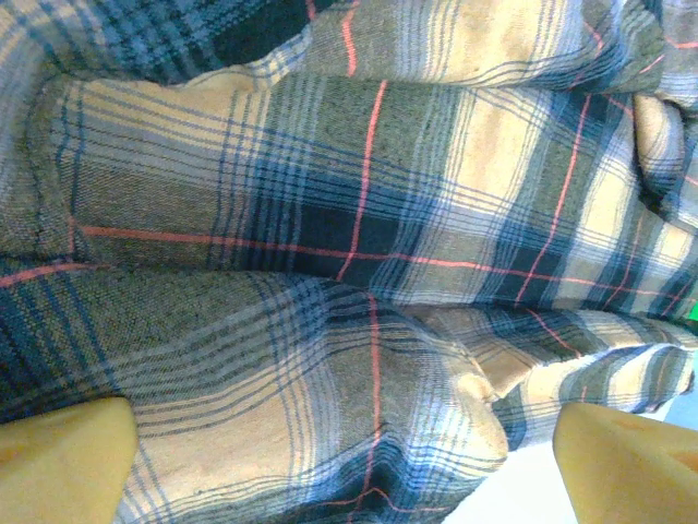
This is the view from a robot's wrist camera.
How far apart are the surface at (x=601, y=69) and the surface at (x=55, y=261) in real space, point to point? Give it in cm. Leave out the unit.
20
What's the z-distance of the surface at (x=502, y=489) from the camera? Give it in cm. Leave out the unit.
33
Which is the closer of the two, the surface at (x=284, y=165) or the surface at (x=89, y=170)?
surface at (x=89, y=170)
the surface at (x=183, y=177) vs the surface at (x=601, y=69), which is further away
surface at (x=601, y=69)
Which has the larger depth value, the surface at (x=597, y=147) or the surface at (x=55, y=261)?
surface at (x=597, y=147)
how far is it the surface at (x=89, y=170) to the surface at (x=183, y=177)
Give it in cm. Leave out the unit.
2
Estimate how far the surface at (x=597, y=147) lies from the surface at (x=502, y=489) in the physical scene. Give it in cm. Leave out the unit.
26
